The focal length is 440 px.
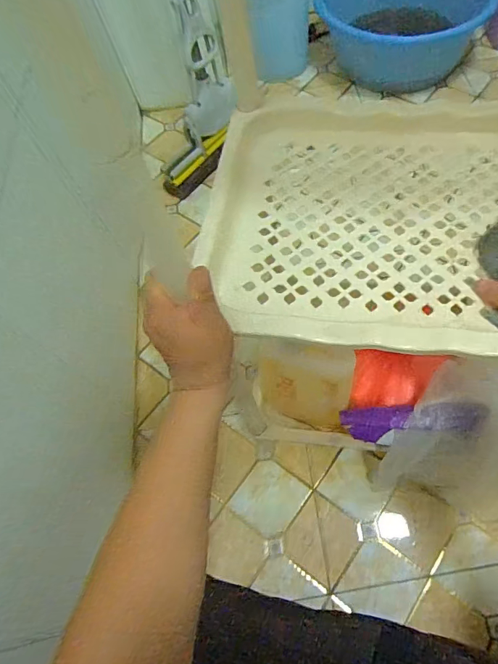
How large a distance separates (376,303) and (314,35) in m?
1.13

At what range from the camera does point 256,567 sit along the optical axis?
71.2 cm

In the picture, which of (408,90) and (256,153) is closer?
(256,153)

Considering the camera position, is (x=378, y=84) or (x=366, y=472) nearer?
(x=366, y=472)

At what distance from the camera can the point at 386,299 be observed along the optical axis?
38.3 cm

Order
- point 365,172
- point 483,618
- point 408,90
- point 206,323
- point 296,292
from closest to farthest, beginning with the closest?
point 206,323
point 296,292
point 365,172
point 483,618
point 408,90

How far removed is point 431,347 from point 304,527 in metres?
0.48

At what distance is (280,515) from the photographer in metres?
0.74

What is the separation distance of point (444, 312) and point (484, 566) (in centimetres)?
50.2

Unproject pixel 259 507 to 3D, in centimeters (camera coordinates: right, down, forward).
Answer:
(2.2, 29.7, 75.0)

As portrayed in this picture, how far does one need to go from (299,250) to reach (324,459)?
46.2 centimetres

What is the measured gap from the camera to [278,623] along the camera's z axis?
407 millimetres

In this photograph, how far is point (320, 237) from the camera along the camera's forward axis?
42.8 cm

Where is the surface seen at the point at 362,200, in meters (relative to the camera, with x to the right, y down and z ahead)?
(0.119, -0.137, 0.442)

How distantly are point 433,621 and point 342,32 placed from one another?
52.32 inches

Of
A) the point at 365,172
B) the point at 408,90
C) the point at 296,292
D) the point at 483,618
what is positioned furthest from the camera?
the point at 408,90

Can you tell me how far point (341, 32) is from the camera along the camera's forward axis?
3.737 feet

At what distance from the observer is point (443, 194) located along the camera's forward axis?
1.410 ft

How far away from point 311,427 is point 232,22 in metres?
1.08

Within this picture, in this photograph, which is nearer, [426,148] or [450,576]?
[426,148]

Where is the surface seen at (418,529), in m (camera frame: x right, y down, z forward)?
(0.274, 0.316, 0.680)

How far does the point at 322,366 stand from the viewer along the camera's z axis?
657 millimetres

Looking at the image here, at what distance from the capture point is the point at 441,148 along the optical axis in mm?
456
